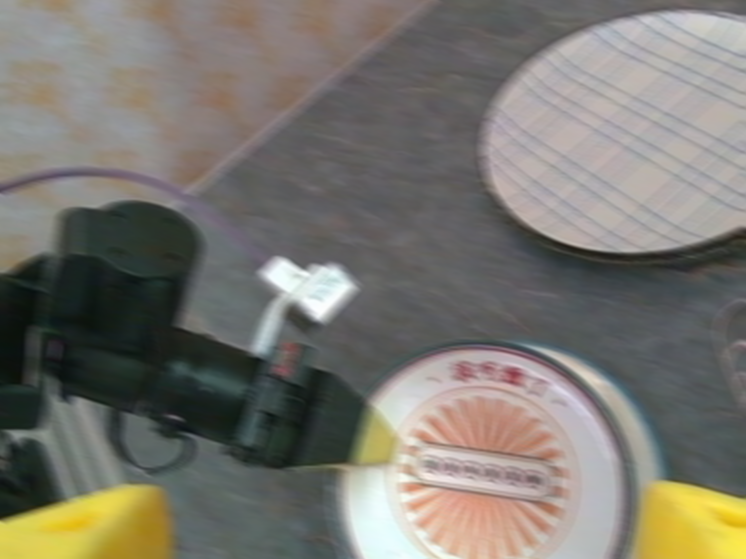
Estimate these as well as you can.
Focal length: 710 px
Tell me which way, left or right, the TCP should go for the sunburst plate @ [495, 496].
Right
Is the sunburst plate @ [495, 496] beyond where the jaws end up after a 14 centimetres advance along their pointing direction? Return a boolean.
True
